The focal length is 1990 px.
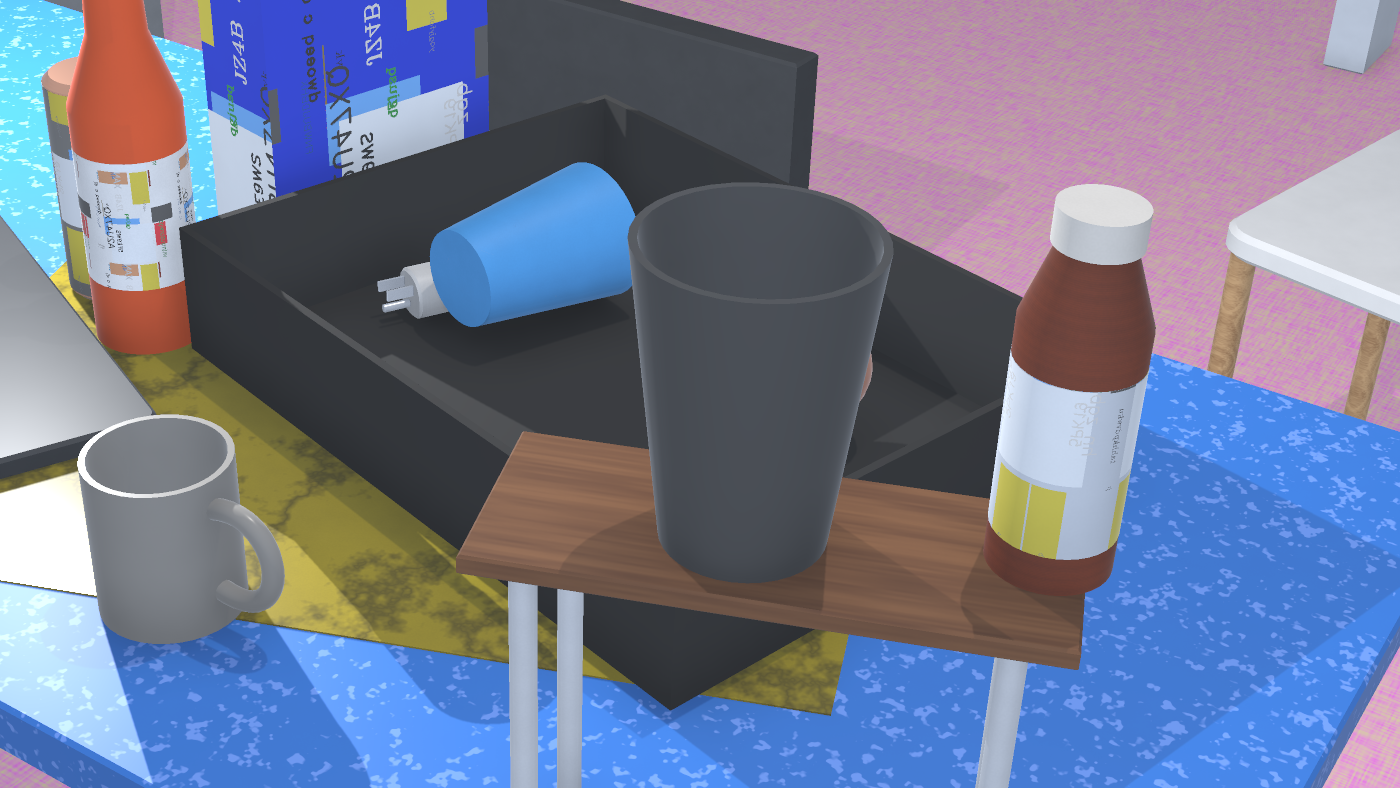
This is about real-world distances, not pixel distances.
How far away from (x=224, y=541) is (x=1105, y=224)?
450mm

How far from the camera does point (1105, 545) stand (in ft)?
2.17

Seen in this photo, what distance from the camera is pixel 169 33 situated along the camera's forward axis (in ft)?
11.88

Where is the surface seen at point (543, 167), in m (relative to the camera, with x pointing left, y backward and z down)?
(0.097, -1.232, -0.140)

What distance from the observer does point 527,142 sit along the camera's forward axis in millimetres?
1214

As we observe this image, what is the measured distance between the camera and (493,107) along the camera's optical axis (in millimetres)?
2734

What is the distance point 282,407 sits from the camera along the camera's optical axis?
105.0cm

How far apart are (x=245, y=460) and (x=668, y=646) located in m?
0.29

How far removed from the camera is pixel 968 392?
1089 millimetres

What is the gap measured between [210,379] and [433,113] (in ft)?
0.72

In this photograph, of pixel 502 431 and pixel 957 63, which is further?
pixel 957 63

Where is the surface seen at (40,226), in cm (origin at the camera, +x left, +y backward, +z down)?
(40.7, -123.1, -10.3)

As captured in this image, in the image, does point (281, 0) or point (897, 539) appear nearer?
point (897, 539)

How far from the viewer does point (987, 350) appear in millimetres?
1068

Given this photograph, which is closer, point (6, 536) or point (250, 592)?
point (250, 592)

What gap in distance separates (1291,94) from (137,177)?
9.541 ft

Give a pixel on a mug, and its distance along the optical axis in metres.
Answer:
(172,537), 0.862 metres

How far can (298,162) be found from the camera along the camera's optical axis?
1129 mm
